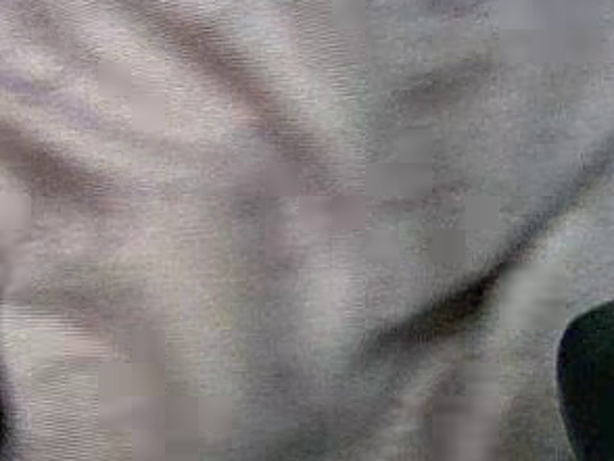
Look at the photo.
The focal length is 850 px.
From the viewpoint of this photo, point 145,407 is 0.091 meters away.
The range from the camera to point 140,322 is 0.092 meters.
The depth of point 211,374 is 0.086 meters.
The depth of point 608,364 is 0.083 meters.
